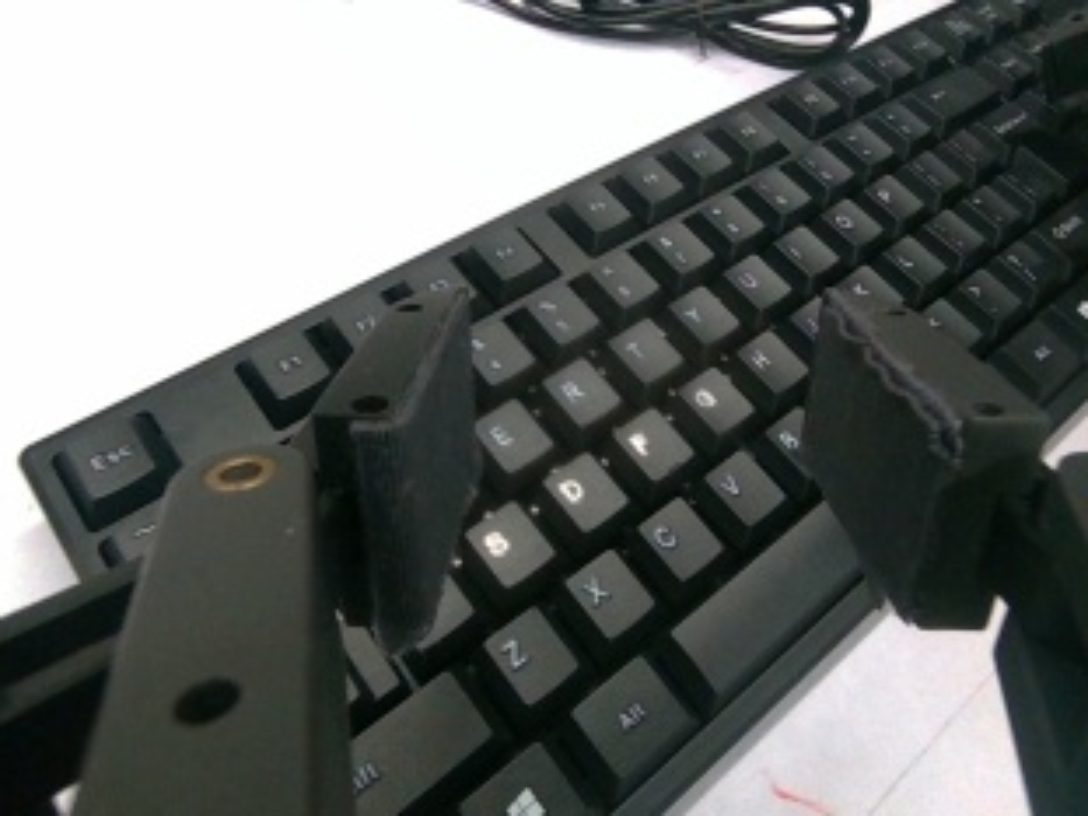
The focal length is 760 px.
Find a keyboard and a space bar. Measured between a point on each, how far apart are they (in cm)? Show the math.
Keyboard: pixel (655, 597), depth ≈ 15.0 cm
Space bar: pixel (764, 607), depth ≈ 14.9 cm
Gap in the image plane ≈ 2.1 cm
Depth gap = 15.0 − 14.9 = 0.1 cm
Straight-line distance = √(gap in the image plane² + depth gap²) = √(2.1² + 0.1²) = 2.1 cm
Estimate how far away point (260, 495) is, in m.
0.074
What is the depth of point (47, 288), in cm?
18.5
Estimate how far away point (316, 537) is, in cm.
7.1
